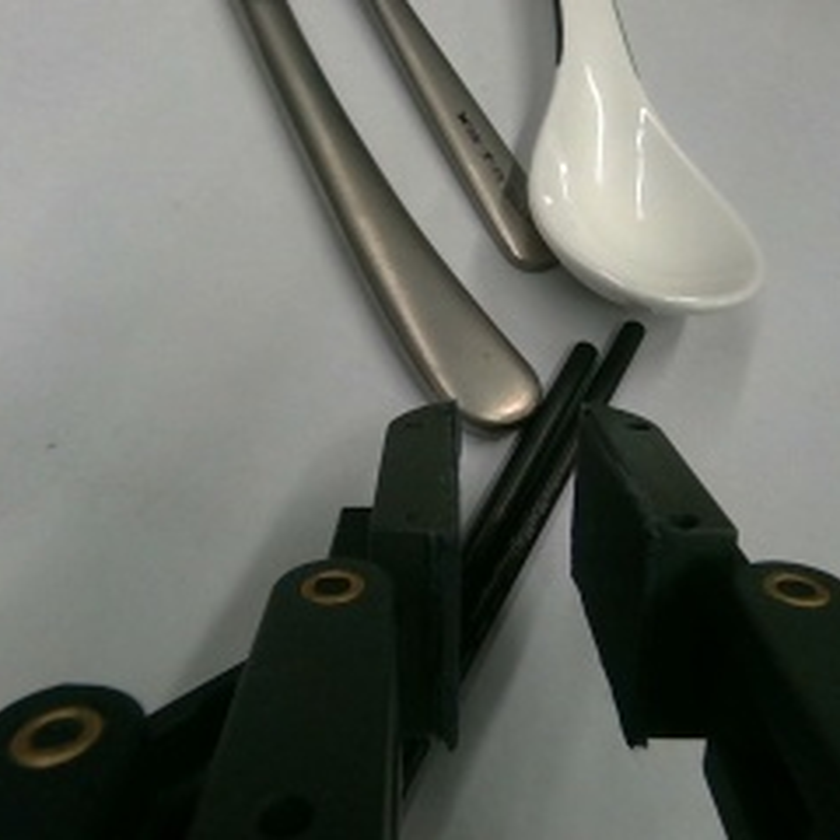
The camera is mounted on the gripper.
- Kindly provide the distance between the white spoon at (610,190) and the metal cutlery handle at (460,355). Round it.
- 5 centimetres
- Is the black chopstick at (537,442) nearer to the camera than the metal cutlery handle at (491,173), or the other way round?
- The black chopstick
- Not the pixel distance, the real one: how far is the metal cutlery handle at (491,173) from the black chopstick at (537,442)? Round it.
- 6 centimetres
